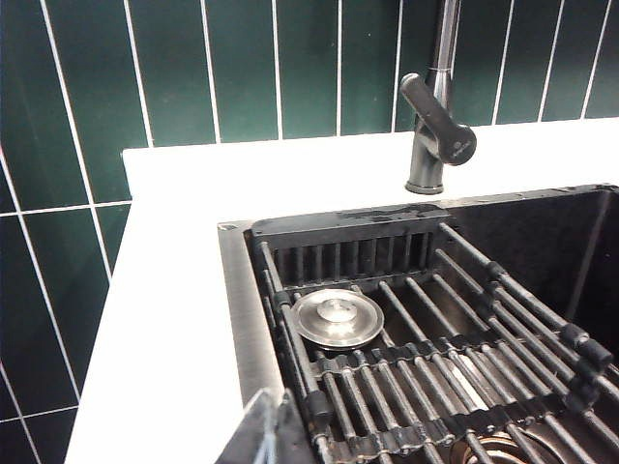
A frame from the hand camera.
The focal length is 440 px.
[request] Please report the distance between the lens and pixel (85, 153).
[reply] 50.1 centimeters
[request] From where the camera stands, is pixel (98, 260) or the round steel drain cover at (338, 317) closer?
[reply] the round steel drain cover at (338, 317)
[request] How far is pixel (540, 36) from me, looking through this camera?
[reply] 60.0 centimeters
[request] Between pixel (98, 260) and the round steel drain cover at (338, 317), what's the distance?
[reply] 33.6 centimeters
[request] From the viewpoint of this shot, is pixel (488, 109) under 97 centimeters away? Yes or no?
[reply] yes
